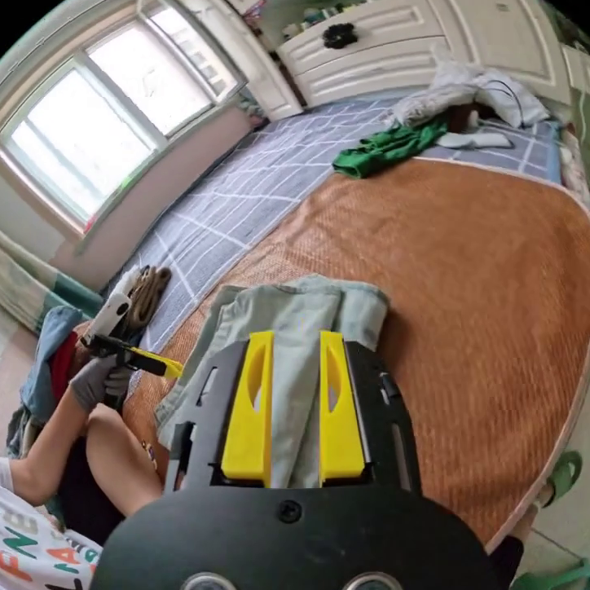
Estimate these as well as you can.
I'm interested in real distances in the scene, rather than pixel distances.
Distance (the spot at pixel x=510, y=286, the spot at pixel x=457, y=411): 20 cm
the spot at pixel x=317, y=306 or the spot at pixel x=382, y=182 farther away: the spot at pixel x=382, y=182
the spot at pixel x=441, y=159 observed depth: 49 cm
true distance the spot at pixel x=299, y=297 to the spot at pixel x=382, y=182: 39 cm
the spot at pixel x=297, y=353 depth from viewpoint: 29 cm
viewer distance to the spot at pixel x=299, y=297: 36 cm
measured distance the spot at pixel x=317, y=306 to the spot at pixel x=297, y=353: 8 cm
